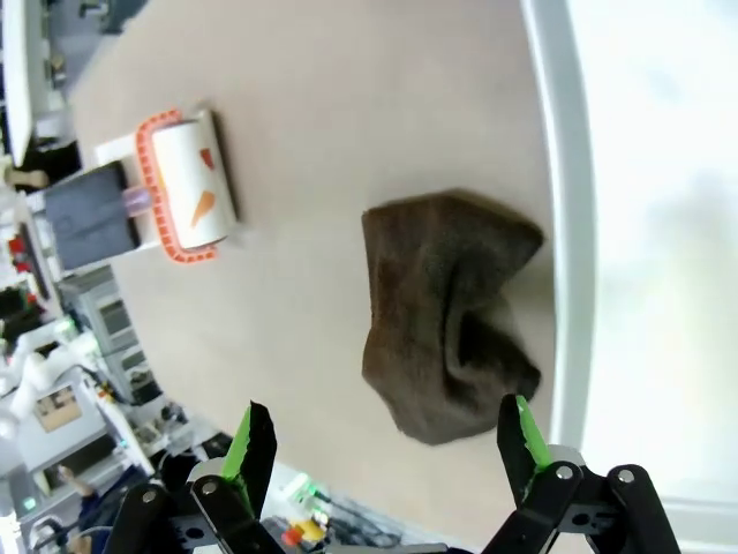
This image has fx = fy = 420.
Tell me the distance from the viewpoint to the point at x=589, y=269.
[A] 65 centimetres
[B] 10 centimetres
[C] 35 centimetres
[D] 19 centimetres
D
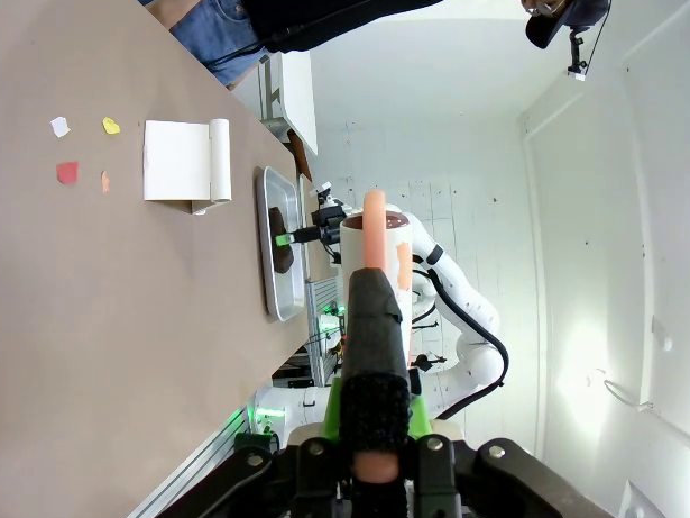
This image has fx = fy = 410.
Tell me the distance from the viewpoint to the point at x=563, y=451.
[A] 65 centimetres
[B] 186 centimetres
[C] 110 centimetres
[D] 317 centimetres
D
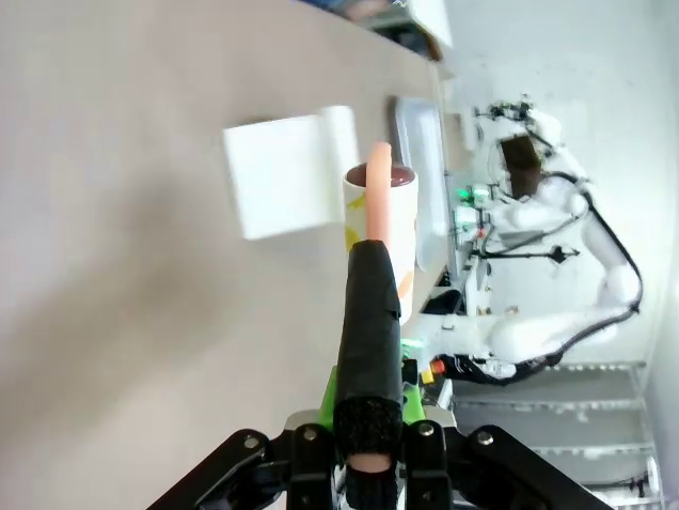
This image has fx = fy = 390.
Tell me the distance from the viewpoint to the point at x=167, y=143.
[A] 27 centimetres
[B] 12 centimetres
A
